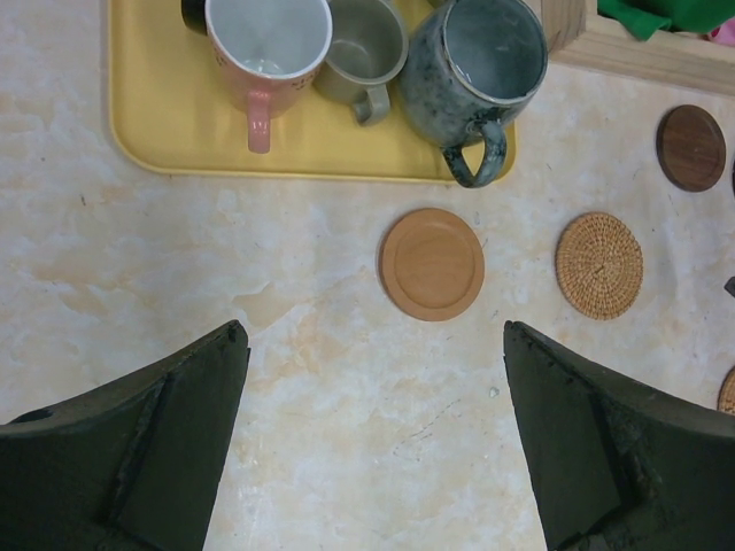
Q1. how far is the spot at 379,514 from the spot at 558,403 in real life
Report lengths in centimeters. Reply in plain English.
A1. Straight-line distance, the spot at 558,403 to the spot at 379,514: 28.2 centimeters.

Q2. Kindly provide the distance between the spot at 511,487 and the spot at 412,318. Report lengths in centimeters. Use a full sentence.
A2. The spot at 511,487 and the spot at 412,318 sit about 16.8 centimeters from each other.

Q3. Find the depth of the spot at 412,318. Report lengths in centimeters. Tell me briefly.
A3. The depth of the spot at 412,318 is 35.5 centimeters.

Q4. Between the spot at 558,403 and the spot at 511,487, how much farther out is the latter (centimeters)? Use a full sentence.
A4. Along the viewing axis, the spot at 511,487 lies beyond the spot at 558,403 by 27.0 centimeters.

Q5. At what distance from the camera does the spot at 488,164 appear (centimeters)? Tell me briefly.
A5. The spot at 488,164 is at a depth of 29.7 centimeters.

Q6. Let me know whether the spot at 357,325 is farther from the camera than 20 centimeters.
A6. yep

